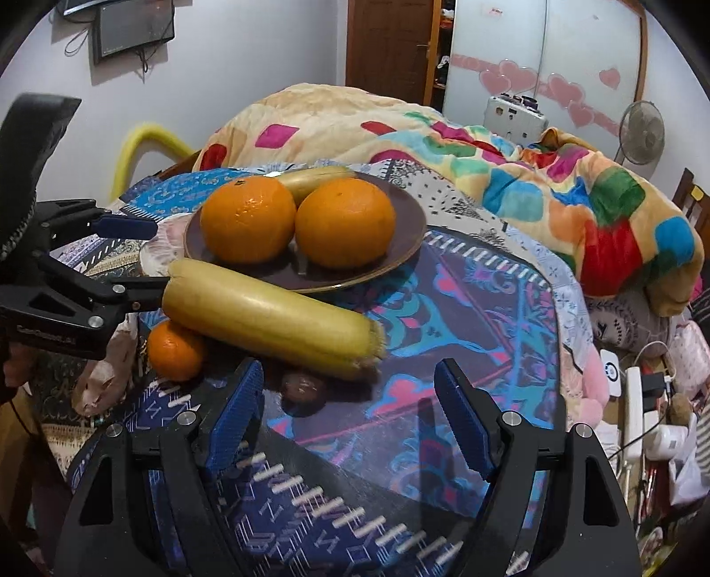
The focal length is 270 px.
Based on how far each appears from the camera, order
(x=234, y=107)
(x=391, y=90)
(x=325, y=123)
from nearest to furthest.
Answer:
(x=325, y=123), (x=234, y=107), (x=391, y=90)

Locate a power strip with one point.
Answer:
(634, 417)

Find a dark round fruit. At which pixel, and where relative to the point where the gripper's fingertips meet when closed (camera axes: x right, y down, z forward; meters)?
(304, 391), offset (-0.021, 0.008, -0.010)

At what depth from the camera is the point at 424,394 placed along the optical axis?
13.1cm

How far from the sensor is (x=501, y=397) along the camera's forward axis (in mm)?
126

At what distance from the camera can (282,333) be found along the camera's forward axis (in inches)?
4.53

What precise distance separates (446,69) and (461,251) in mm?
1961

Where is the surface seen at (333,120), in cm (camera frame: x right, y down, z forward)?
(-3.1, -41.0, 55.3)

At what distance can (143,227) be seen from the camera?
16.9 cm

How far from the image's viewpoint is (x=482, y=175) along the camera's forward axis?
0.41 meters

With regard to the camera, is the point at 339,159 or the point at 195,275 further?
the point at 339,159

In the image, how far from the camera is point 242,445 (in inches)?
4.23

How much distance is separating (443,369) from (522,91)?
204.3 cm

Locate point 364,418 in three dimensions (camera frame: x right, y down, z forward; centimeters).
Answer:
(0.8, 6.0, 12.2)

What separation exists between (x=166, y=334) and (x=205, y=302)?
0.03m

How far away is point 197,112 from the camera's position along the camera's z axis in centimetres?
107.1

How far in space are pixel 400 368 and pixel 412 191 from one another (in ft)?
0.95

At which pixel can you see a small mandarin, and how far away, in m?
(175, 350), 0.115 m

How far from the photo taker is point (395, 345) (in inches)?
5.98

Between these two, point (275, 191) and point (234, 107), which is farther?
point (234, 107)
